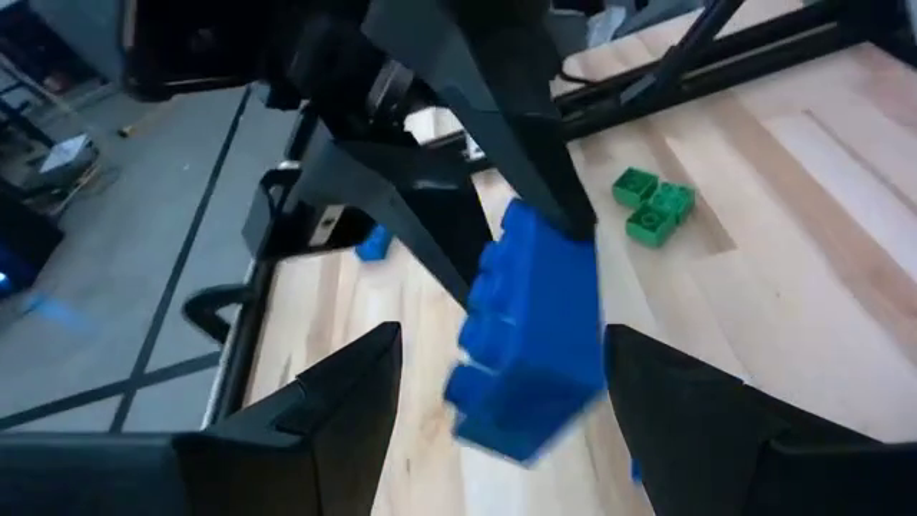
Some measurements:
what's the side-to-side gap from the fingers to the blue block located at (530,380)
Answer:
right: 3 millimeters
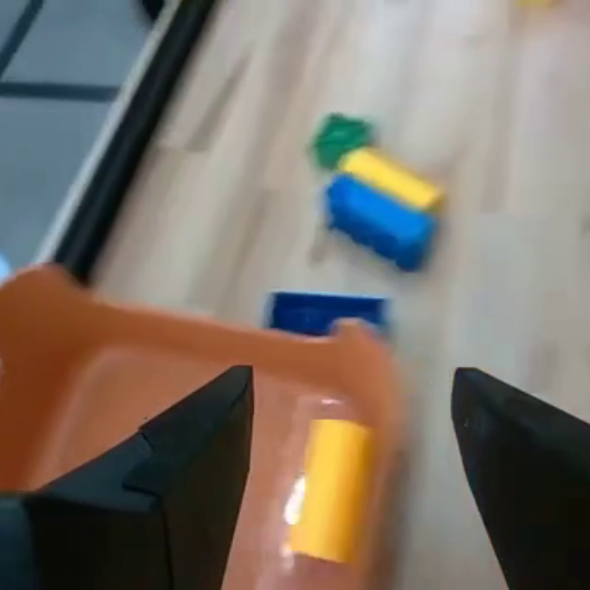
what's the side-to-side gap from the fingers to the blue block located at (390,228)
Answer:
right: 33 millimeters
